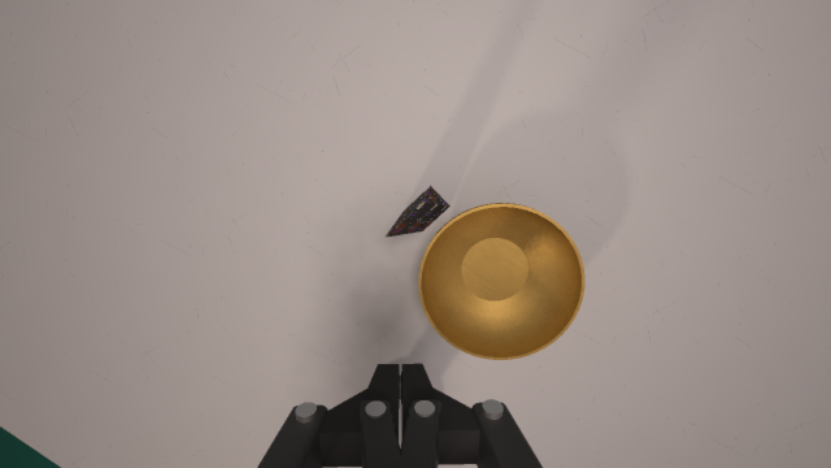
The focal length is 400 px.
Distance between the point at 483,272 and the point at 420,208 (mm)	168
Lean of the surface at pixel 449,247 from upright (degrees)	56
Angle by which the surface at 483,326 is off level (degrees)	39
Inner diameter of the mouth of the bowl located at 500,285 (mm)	165
